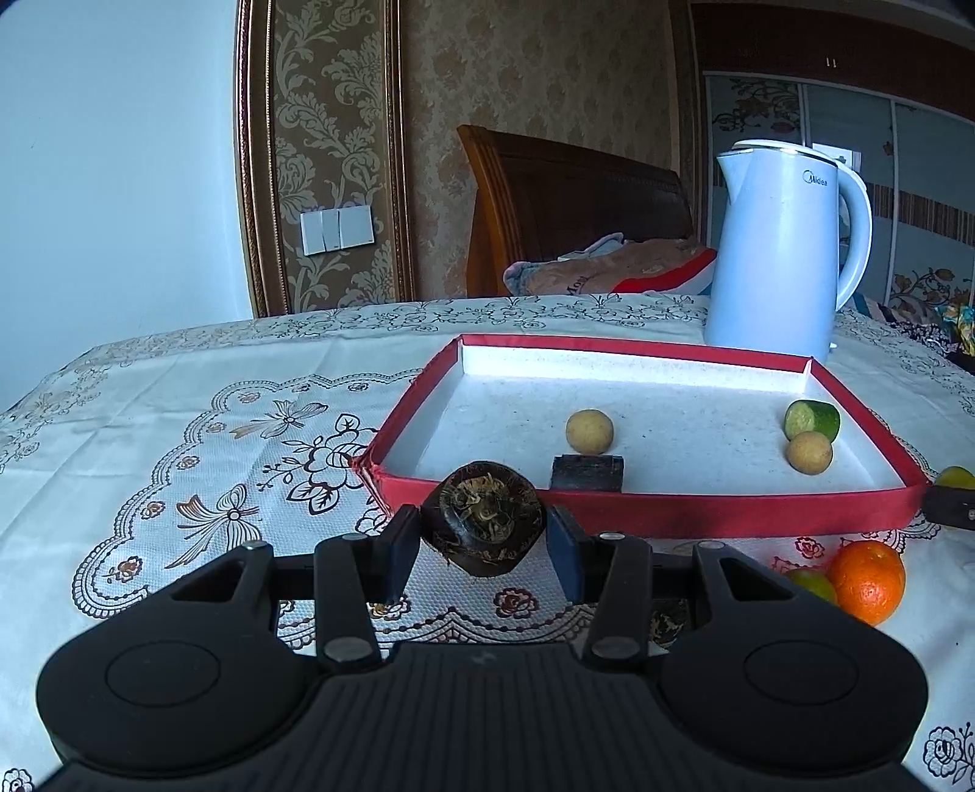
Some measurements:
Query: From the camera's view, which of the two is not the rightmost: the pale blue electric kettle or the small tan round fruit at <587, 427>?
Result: The small tan round fruit
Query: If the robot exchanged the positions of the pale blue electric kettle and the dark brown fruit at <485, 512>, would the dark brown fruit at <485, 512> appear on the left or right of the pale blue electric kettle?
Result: Right
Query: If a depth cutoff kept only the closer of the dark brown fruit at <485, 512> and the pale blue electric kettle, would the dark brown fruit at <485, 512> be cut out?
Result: No
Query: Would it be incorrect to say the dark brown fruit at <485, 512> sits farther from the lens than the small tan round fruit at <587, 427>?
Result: Yes
